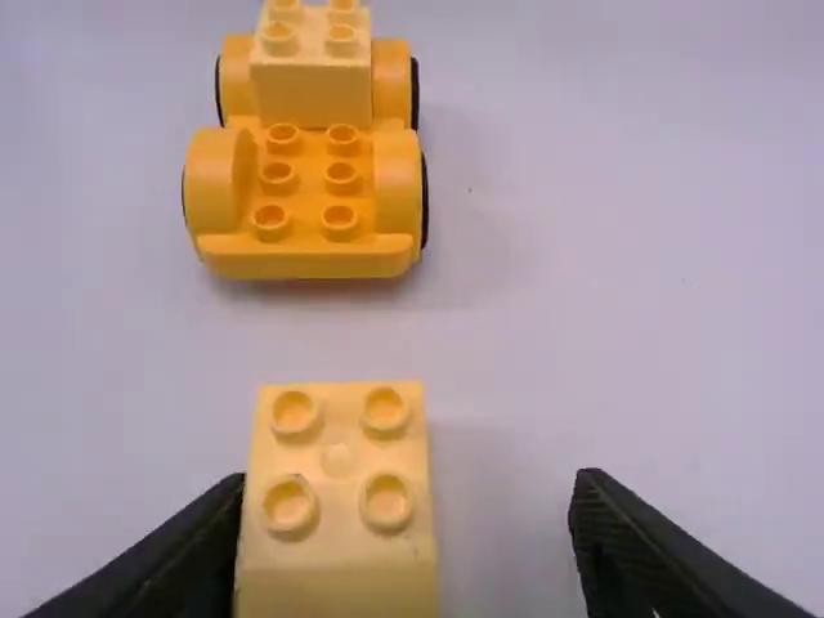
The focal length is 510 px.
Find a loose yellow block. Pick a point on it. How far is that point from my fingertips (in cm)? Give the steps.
Where the fingertips would meet: at (417, 500), depth ≈ 9.5 cm
Loose yellow block: at (341, 567), depth ≈ 7.8 cm
Ahead = object depth − fingertip depth = 7.8 − 9.5 = -1.7 cm
Right of the fingertips ≈ -1.2 cm
Down from the fingertips ≈ 0.4 cm
Straight-line distance = √(ahead² + right² + down²) = √((-1.7)² + (-1.2)² + 0.4²) = 2.1 cm
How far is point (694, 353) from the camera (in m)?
0.13
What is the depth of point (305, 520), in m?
0.08
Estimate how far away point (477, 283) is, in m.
0.14
